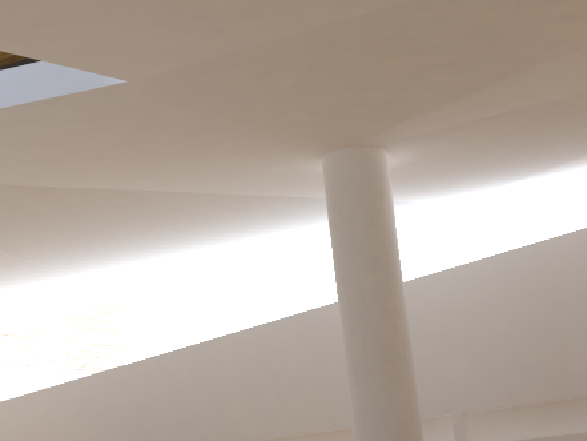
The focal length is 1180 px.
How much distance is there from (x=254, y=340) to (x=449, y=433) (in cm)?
181

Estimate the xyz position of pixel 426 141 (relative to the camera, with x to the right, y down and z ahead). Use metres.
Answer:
(0.84, -0.49, 7.57)

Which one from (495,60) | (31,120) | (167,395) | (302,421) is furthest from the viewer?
(167,395)

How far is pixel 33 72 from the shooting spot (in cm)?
642

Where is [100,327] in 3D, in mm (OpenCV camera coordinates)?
(-1787, 985, 10825)

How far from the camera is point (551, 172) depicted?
337 inches

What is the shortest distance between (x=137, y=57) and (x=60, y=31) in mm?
591

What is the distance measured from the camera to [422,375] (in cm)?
909

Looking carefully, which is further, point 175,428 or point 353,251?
point 175,428

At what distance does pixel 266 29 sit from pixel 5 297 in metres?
6.21

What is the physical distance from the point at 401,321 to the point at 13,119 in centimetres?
264

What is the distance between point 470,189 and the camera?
8839 millimetres

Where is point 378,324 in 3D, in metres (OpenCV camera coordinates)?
(0.52, 0.64, 7.28)

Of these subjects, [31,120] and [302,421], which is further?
[302,421]

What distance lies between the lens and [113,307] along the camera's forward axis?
35.4 ft

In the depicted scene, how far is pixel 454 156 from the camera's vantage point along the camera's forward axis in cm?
795

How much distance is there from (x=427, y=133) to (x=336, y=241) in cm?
88

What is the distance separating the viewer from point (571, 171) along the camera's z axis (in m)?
8.61

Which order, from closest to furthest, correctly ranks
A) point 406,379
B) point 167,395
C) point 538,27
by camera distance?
point 538,27 < point 406,379 < point 167,395

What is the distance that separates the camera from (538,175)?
8598 millimetres

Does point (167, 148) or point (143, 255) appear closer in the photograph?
point (167, 148)

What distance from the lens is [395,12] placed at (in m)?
5.50

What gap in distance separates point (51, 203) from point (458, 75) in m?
3.45
